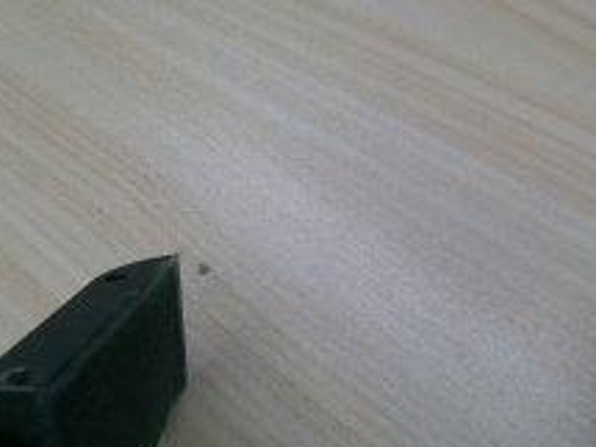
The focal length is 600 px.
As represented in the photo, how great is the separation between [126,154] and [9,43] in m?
0.047

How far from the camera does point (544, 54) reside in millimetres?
135

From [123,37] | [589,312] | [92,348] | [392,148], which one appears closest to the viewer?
[92,348]

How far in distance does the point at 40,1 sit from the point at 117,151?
0.054 m

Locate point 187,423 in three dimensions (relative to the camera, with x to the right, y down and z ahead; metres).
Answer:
(-0.018, 0.033, 0.101)

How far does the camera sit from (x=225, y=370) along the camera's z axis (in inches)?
4.13

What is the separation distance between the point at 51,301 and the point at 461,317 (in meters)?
0.075

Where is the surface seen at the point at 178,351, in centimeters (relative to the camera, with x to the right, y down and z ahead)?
(-1.7, 1.9, 9.1)

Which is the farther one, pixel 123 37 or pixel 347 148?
pixel 123 37

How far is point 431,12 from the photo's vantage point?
14.5 cm

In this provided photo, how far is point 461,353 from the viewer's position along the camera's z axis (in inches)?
4.00

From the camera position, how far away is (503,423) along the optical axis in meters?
0.095

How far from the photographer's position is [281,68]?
14.0 cm

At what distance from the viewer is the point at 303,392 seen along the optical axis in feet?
0.333

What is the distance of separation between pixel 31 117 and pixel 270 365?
7.8 cm

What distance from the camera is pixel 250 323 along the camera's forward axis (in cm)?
10.9

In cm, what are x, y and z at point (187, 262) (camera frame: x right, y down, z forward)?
(-2.0, 0.7, 11.7)

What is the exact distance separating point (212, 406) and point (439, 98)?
0.259 ft

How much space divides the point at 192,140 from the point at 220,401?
0.056 m

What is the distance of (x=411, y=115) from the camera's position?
0.423ft

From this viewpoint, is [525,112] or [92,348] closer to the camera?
[92,348]

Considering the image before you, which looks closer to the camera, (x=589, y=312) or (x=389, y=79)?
(x=589, y=312)

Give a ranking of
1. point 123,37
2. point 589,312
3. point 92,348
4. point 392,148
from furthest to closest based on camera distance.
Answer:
1. point 123,37
2. point 392,148
3. point 589,312
4. point 92,348
